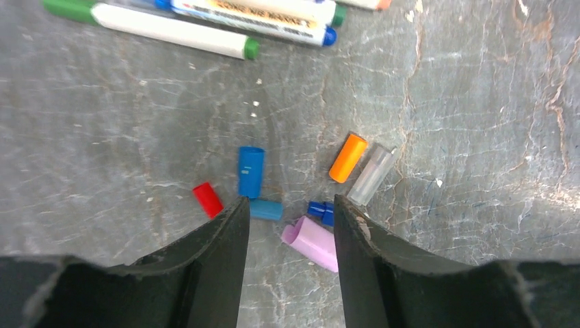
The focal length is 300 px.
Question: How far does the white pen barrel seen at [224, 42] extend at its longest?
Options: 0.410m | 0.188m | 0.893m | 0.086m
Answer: 0.086m

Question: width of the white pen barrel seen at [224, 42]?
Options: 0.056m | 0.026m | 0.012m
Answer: 0.012m

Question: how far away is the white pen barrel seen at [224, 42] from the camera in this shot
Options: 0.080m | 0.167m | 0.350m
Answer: 0.167m

